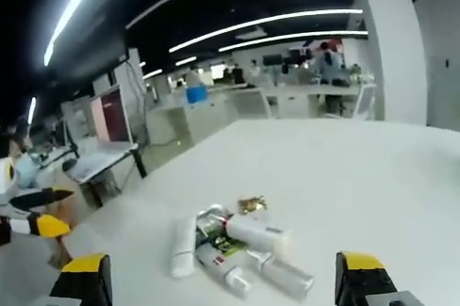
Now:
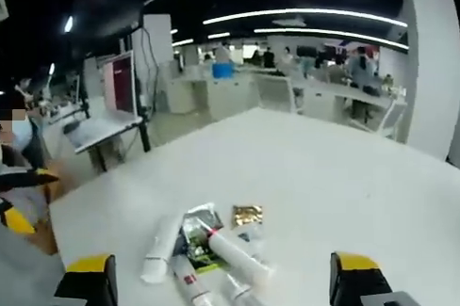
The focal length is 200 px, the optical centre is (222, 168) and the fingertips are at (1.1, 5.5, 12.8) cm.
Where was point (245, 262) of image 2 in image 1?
[261, 236]
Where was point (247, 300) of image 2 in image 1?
[272, 263]
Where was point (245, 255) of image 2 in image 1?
[260, 231]
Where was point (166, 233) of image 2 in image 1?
[185, 231]
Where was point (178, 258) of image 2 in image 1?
[202, 248]
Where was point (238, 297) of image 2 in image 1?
[263, 265]
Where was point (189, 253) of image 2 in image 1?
[211, 243]
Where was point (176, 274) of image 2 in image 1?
[203, 262]
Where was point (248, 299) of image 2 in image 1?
[273, 262]
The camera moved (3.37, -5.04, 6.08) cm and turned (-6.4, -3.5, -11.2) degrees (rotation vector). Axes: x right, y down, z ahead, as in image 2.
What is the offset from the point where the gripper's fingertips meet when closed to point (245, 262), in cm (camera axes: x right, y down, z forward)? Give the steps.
In image 1: (261, 236)
Lens distortion: too large to triangulate
Estimated depth ≈ 27.5 cm
Right of the camera ≈ 3.5 cm
Down from the camera ≈ 14.0 cm
From the fingertips = (right, down, depth) - fingertips = (3.5, 14.0, 27.5) - (1.1, 5.5, 12.8) = (2.4, 8.5, 14.7) cm
If I closed now, would that point be between the fingertips? no
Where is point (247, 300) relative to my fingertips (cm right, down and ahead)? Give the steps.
In image 1: (272, 263)
Lens distortion: too large to triangulate
Estimated depth ≈ 22.3 cm
Right of the camera ≈ 3.4 cm
Down from the camera ≈ 17.7 cm
From the fingertips = (right, down, depth) - fingertips = (3.4, 17.7, 22.3) - (1.1, 5.5, 12.8) = (2.3, 12.2, 9.5) cm
If I closed now, would that point be between the fingertips? no
